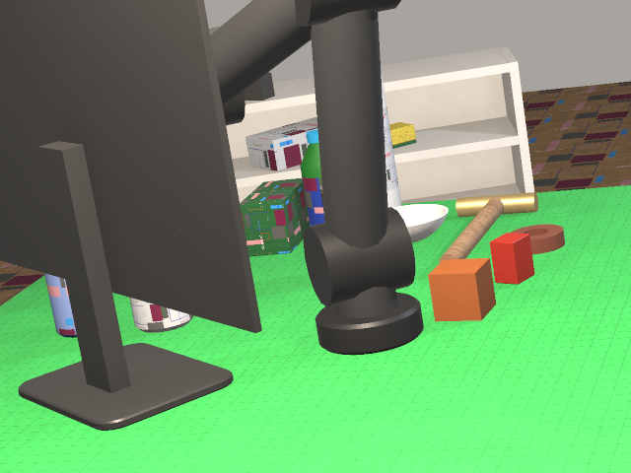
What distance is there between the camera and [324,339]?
1.822 meters

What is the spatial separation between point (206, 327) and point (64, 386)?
0.226m

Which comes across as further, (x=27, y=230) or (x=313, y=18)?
(x=27, y=230)

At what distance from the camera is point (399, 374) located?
67.72 inches

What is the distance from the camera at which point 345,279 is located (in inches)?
70.19

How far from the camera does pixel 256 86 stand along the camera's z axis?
3.095 meters

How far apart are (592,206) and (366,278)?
1.843 feet

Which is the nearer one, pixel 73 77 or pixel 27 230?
pixel 73 77

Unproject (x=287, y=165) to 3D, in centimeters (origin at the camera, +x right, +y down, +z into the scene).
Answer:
(-5.3, -13.6, 313.7)

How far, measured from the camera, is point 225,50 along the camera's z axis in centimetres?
175.0

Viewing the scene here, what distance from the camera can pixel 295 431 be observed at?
1.613 meters

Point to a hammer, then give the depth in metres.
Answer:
(486, 218), 2.189 metres

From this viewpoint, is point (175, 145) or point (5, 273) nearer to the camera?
point (175, 145)

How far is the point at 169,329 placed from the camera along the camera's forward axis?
1.999m

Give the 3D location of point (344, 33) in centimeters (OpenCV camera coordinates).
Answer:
(2.9, -20.4, 166.1)

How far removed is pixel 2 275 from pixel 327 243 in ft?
11.165

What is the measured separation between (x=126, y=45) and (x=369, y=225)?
1.130 ft

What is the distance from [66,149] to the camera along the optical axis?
1.715 meters
